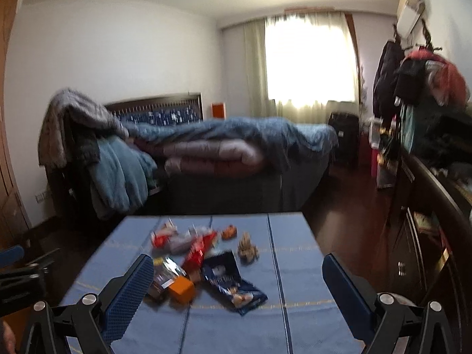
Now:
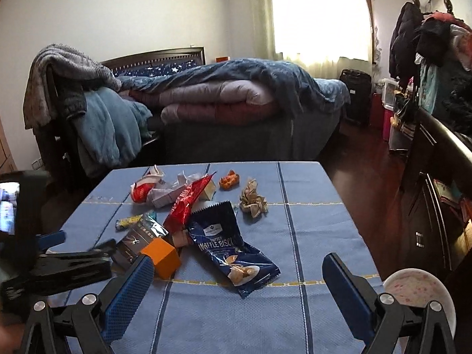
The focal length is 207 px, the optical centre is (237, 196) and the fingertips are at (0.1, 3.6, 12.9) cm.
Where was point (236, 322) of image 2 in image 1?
[238, 332]
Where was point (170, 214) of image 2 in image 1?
[187, 259]
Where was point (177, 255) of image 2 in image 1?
[194, 288]
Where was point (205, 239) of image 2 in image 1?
[214, 276]
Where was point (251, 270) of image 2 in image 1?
[247, 296]
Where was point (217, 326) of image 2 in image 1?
[224, 335]
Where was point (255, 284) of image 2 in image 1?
[250, 306]
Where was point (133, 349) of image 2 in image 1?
[163, 353]
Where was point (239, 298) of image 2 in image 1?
[239, 316]
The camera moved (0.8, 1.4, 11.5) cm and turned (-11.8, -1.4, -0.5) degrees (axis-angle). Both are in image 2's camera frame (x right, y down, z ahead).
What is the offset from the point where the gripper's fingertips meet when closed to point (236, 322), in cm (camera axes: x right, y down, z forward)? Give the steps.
In image 1: (238, 332)
Lens distortion: too large to triangulate
Depth by eye ≈ 19.4 cm
Right of the camera ≈ -0.1 cm
Down from the camera ≈ 13.7 cm
Offset = (right, down, depth) − fingertips = (-0.1, 13.7, 19.4) − (0.1, 3.6, 12.9) = (-0.2, 10.1, 6.5) cm
Between the fingers? no
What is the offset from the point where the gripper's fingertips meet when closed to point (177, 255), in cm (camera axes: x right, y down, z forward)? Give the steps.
In image 1: (194, 288)
Lens distortion: small
Without the rotation = (194, 288) rotated by (11.8, 1.4, 0.5) degrees = (201, 240)
Disparity in x = 201 − 177 = 24 px
Pixels from centre = 201 − 237 = -36 px
Depth = (focal length × move right − pixels from centre × move ahead) / disparity = (207 × 0.8 − (-36) × 11.5) / 24 = (165.6 − (-414)) / 24 = 579.6 / 24 = 24.2 cm
Right of the camera ≈ -7.3 cm
Down from the camera ≈ 7.3 cm
Offset = (right, down, depth) − fingertips = (-7.3, 7.3, 24.2) − (0.1, 3.6, 12.9) = (-7.4, 3.7, 11.3) cm
Between the fingers? no
